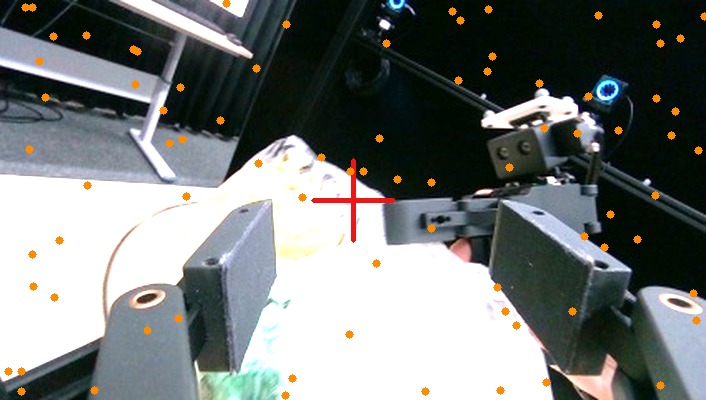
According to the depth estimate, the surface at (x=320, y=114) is 5.5 ft from the camera.
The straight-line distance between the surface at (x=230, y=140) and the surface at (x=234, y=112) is 0.8 ft.
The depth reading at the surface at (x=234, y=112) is 8.7 ft.
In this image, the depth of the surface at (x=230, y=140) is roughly 9.1 ft.
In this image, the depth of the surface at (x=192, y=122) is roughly 8.1 ft.
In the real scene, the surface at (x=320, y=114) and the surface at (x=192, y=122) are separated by 4.1 ft, point to point.
